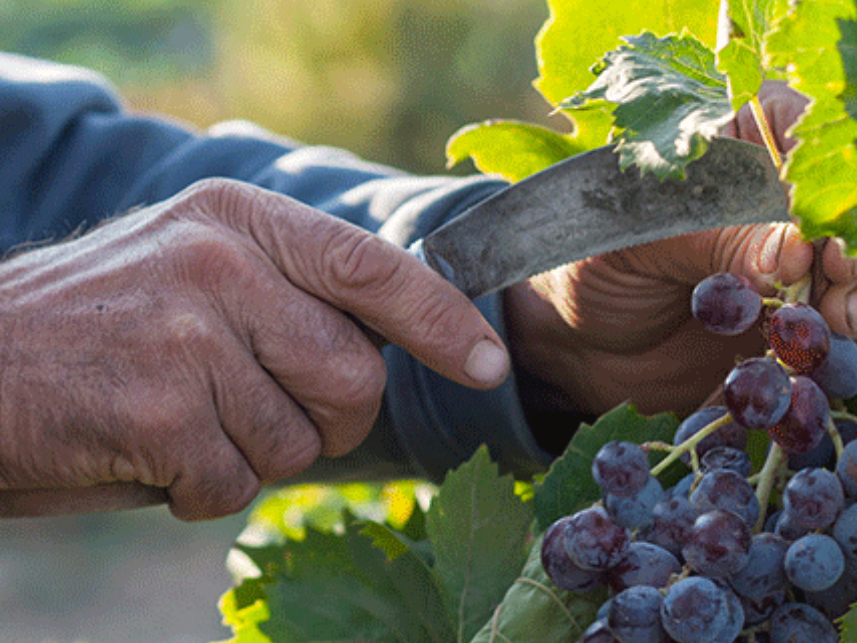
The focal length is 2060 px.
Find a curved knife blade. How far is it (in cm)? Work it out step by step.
Location: (599, 211)
Edges: (414, 252), (775, 171)
Span in the image = sqrt((775 - 414)^2 + (252 - 171)^2) = 370 px
Actual span: about 10.9 cm
Depth = focal length * actual span / span in the image = 2060 * 10.9 / 370 = 60.7 cm
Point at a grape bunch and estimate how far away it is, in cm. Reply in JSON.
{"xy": [723, 599], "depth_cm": 53.4}
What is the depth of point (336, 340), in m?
0.687
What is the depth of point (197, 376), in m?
0.694
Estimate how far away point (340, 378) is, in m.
0.690
